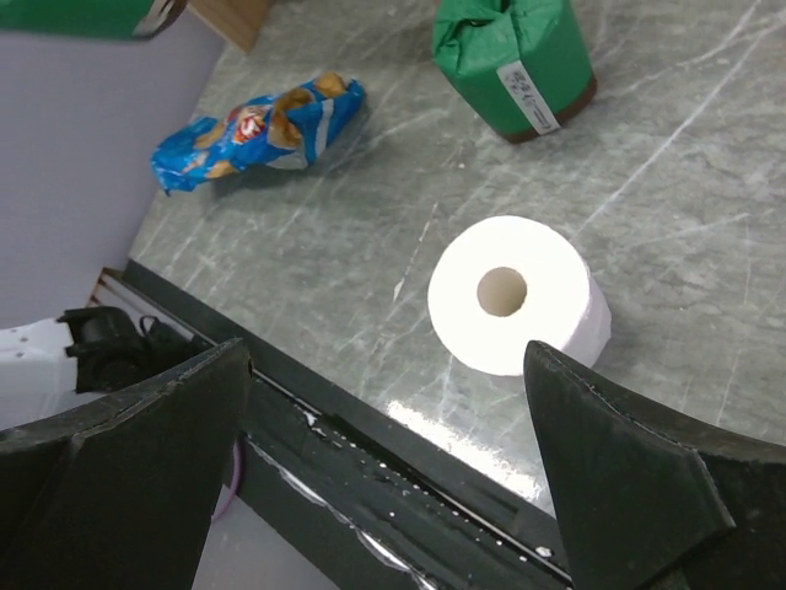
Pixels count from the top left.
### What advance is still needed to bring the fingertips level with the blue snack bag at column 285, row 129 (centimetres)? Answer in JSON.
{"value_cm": 34.9}

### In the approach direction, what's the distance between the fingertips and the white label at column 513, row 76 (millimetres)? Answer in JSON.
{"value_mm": 282}

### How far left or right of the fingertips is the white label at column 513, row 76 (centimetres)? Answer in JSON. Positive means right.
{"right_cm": 8.8}

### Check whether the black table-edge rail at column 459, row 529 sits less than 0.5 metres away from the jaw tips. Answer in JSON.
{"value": true}

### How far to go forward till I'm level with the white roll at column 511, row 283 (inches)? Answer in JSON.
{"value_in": 5.2}

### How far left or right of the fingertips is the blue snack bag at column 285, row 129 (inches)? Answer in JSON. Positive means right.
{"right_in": -4.5}

